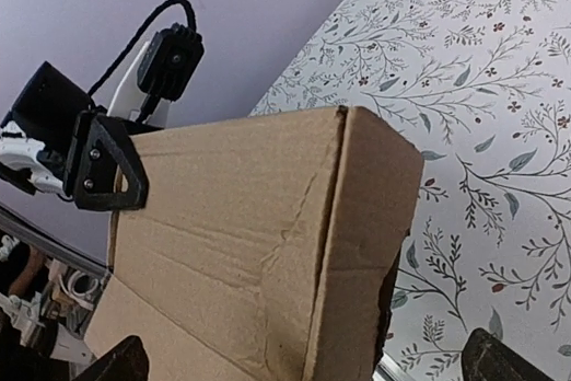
Operator: Forward gap along the approach axis between gripper tips and the cardboard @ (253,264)? Roughly is fine.
Robot: 3 cm
Operator: In the eye-in-hand camera, how far vertically is the cardboard from the gripper's approach line? Roughly is fine.
Robot: up: 1 cm
